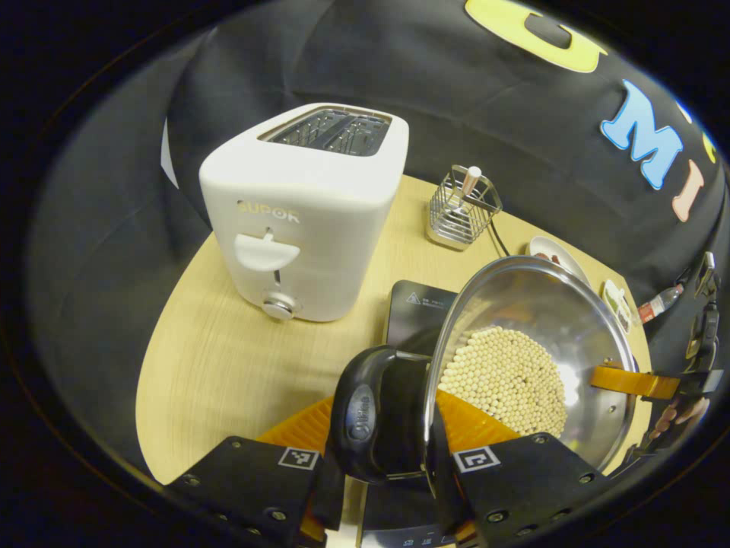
**Estimate how far from the lens the spot at (279, 249) is. A rough figure will do.**
Depth: 5 in.

**For this image, is the spot at (436, 181) less than 9 in away from the camera? Answer yes or no.**
No.

**the depth at the spot at (481, 360)? A rough figure will do.**
7 in.

**How far is the spot at (331, 345) from me, looking through this camera? A rough figure will do.**
It's about 9 in away.

**depth check: the spot at (417, 215) vs the spot at (314, 417), which is farther**
The spot at (417, 215) is deeper.

**Camera distance of the spot at (426, 459)? A rough figure will do.**
3 in or so.

**In three-dimensional space, how far apart are the spot at (436, 181) and the spot at (331, 345)? A rough figure will do.**
Around 18 in.

